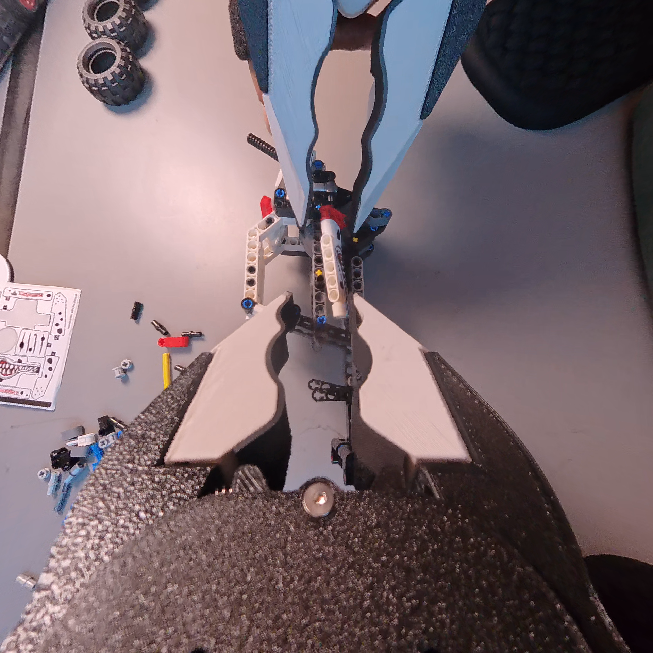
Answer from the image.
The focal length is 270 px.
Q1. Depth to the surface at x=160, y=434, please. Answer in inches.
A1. around 2.7 inches

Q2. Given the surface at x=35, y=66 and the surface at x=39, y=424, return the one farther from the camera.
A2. the surface at x=35, y=66

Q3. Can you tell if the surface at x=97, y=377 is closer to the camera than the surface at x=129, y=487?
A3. no

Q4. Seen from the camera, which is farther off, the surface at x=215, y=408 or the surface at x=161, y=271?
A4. the surface at x=161, y=271

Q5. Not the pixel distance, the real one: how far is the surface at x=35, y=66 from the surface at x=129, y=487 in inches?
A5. around 18.7 inches

